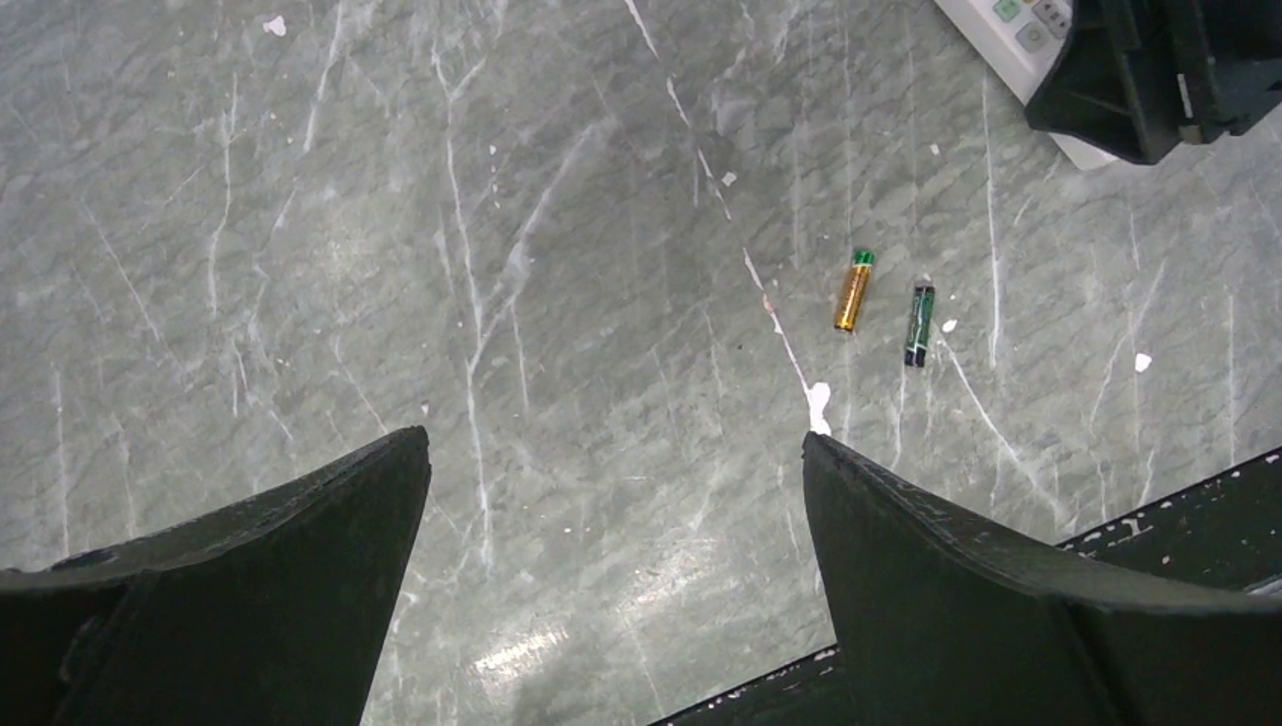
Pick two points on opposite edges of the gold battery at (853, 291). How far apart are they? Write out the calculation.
Actual span ≈ 4.3 cm
Edge pixels: (841, 328), (867, 251)
Span in pixels = √((867 − 841)² + (328 − 251)²) = 81 px
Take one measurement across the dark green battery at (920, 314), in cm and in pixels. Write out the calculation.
Actual span ≈ 4.6 cm
Edge pixels: (913, 366), (926, 280)
Span in pixels = √((926 − 913)² + (366 − 280)²) = 87 px
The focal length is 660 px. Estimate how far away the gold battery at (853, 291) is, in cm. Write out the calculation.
Depth = focal length × actual span / span in pixels = 660 × 4.3 / 81 = 35.0 cm
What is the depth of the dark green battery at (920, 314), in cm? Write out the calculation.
Depth = focal length × actual span / span in pixels = 660 × 4.6 / 87 = 34.9 cm
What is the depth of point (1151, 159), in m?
0.258
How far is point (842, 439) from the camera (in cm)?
35.2
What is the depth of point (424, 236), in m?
0.353
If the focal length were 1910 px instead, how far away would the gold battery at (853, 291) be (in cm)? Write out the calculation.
Depth = focal length × actual span / span in pixels = 1910 × 4.3 / 81 = 101.4 cm
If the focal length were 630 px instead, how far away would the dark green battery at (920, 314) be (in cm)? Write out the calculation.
Depth = focal length × actual span / span in pixels = 630 × 4.6 / 87 = 33.3 cm
